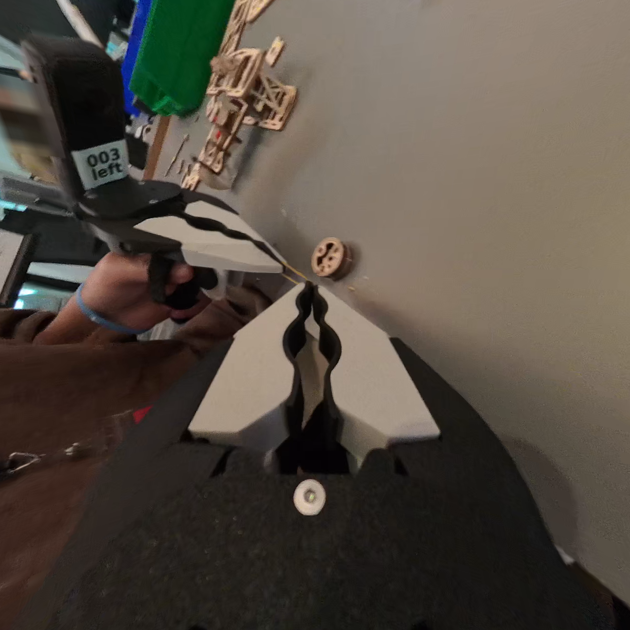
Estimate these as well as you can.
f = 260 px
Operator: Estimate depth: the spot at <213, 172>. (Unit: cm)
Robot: Relative to the camera, the spot at <213, 172> sits at a depth of 30.5 centimetres.
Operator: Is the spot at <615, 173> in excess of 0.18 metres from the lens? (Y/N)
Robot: N
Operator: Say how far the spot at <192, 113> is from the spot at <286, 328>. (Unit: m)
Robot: Taking depth into account, the spot at <192, 113> and the spot at <286, 328> are 0.670 metres apart.
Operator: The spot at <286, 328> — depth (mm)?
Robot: The depth of the spot at <286, 328> is 100 millimetres.
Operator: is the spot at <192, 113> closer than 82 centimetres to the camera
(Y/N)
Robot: Y
